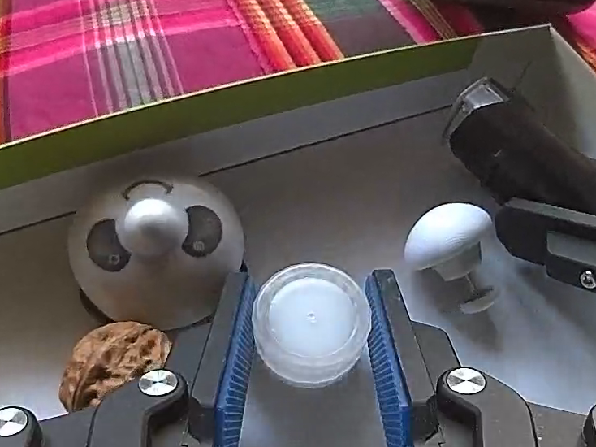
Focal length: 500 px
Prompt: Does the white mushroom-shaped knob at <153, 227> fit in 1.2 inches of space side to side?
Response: yes

